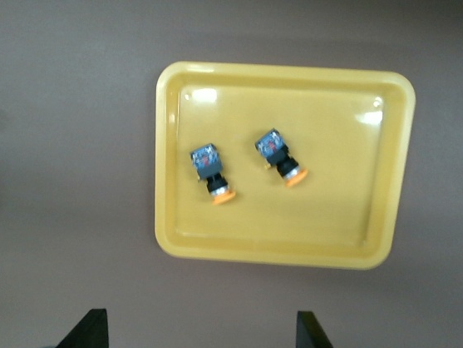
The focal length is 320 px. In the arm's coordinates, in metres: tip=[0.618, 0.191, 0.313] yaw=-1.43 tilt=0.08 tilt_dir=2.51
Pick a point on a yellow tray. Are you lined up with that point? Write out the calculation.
Yellow tray: pixel (342, 120)
Spot straight below the gripper: (229, 203)
Offset right in the image ≈ 0.156 m
Offset up in the image ≈ 0.117 m
Image right, in the arm's axes = (cos(yaw), sin(yaw)) = (cos(-1.43), sin(-1.43)) = (0.140, -0.990)
Image up, in the arm's axes = (-sin(yaw), cos(yaw)) = (0.990, 0.140)
Move = offset right · image right + offset up · image up = 0.156 · (0.140, -0.990) + 0.117 · (0.990, 0.140) = (0.138, -0.138) m
Target = tip + move = (0.618, 0.191) + (0.138, -0.138) = (0.756, 0.053) m
Length of the move = √(0.138² + (-0.138)²) = 0.195 m
Lined up (within 0.02 m)? 0.195 ≥ 0.02, so no
